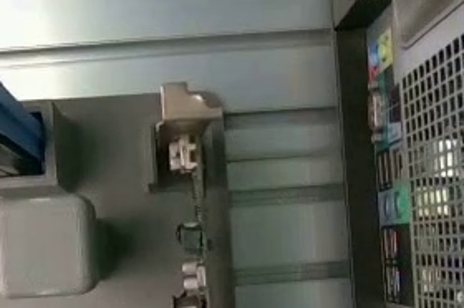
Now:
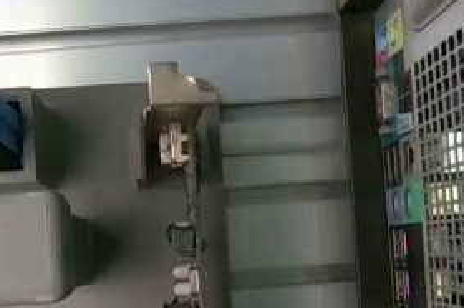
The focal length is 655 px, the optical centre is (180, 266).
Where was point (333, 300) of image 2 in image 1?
[330, 295]
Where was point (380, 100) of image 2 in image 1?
[372, 110]
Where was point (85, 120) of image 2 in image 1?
[99, 128]
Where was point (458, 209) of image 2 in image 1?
[440, 211]
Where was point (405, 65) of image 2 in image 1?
[394, 79]
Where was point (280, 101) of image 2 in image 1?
[280, 110]
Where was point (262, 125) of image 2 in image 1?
[263, 132]
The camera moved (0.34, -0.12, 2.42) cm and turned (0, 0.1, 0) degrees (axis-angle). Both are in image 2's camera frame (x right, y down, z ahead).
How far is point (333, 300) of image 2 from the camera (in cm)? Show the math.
Match in image 1: (330, 295)
Lens distortion: small
Corrected for the turn = (330, 295) rotated by (0, -0.1, 0) degrees = (329, 295)
Parallax in y = 295 - 300 = -5 px, too small to triangulate
Depth by eye ≈ 30.8 cm
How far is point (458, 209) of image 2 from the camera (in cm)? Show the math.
Match in image 1: (440, 211)
Lens distortion: small
Corrected for the turn = (440, 211) rotated by (0, -0.1, 0) degrees = (439, 211)
Parallax in x = 439 - 458 = -19 px
Pixels from centre = 439 - 180 = 259 px
Depth = (focal length × move right - pixels from centre × move ahead) / parallax = (655 × 0.34 - 259 × 2.42) / (-19) = (222.7 - 626.78) / (-19) = -404.08 / (-19) = 21.3 cm
